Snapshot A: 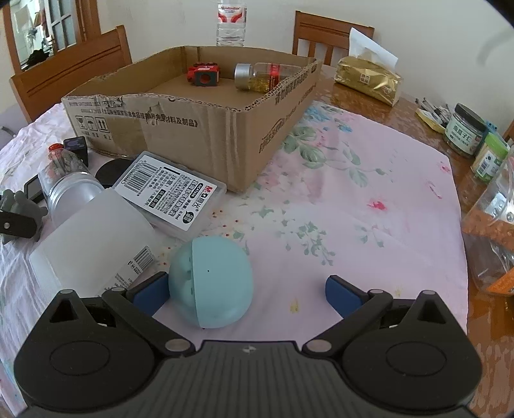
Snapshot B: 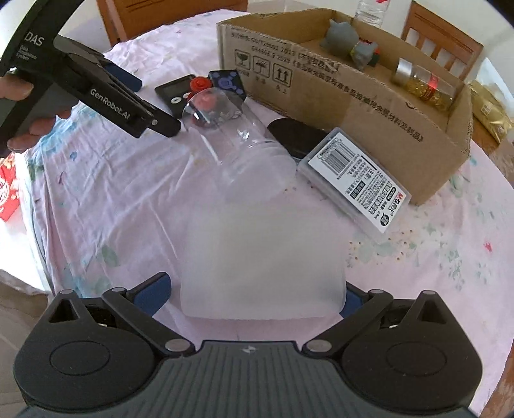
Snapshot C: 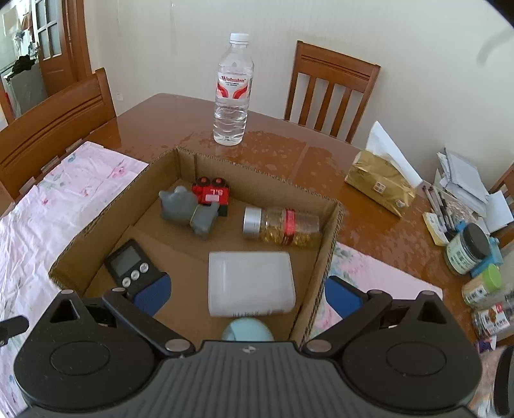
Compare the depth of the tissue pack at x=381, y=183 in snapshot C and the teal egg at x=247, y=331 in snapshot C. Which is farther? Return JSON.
{"value": "tissue pack"}
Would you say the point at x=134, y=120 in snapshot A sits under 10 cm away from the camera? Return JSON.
{"value": false}
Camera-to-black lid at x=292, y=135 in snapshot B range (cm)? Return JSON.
{"value_cm": 19.1}
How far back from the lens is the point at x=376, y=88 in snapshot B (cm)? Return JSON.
{"value_cm": 12.9}
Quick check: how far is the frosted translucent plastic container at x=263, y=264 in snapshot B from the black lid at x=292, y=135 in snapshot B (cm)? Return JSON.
{"value_cm": 12.3}
